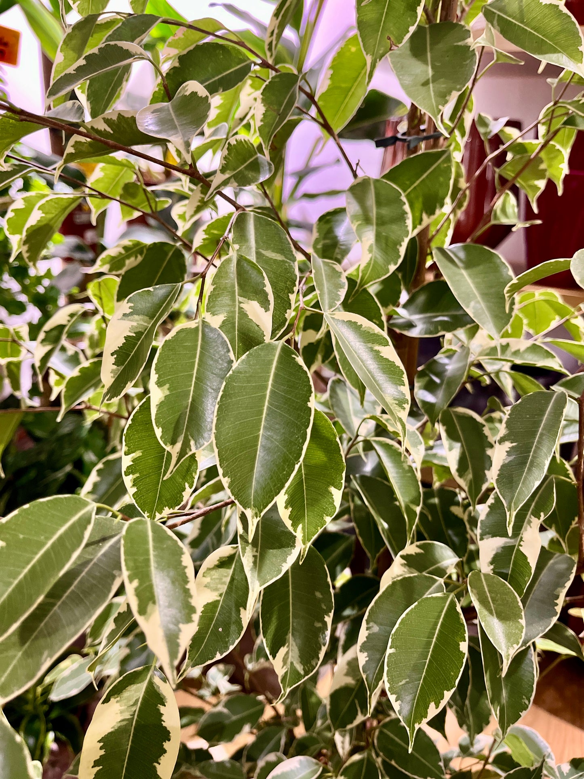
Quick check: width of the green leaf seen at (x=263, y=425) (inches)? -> 1.2 inches or so.
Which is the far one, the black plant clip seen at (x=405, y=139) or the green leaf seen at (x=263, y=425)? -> The more distant is the black plant clip.
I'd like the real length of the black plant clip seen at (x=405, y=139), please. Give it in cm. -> 3.2 centimeters end to end.
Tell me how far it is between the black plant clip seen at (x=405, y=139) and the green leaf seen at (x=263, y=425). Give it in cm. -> About 18.6 centimeters, straight-line.
